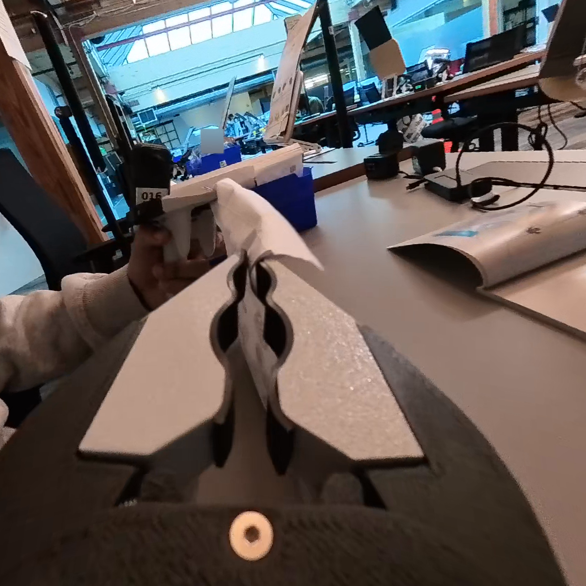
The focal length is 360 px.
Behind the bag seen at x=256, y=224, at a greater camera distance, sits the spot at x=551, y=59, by 0.252 meters.
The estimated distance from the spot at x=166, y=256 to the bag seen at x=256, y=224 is 0.257 meters.
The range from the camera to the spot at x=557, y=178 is 0.557 meters.
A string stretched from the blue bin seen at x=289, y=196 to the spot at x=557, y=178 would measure 0.386 meters.
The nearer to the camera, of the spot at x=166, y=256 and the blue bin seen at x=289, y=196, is the spot at x=166, y=256.
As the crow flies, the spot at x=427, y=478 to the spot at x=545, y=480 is 0.168 meters.
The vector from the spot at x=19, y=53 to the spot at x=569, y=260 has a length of 2.225 meters.
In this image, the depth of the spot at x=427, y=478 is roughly 0.064 meters.
